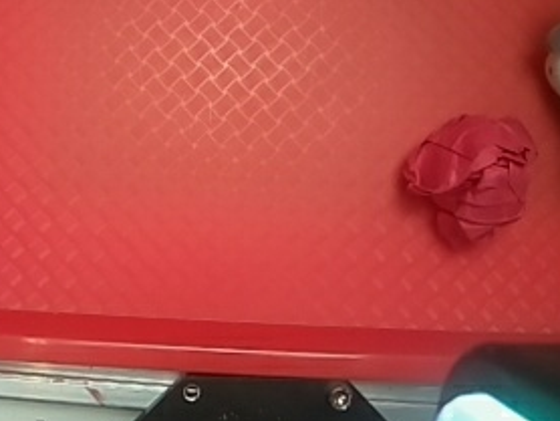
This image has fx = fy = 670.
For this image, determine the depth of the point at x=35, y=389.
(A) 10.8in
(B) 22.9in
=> (A)
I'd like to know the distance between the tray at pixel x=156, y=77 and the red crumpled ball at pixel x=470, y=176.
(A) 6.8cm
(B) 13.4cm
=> (B)
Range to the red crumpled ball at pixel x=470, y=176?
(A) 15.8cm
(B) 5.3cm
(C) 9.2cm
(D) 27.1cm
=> (D)
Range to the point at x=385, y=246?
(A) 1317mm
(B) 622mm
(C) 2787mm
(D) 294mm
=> (D)
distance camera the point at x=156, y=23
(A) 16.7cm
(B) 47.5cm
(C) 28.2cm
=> (C)
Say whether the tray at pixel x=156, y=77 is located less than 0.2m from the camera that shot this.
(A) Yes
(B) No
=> (B)
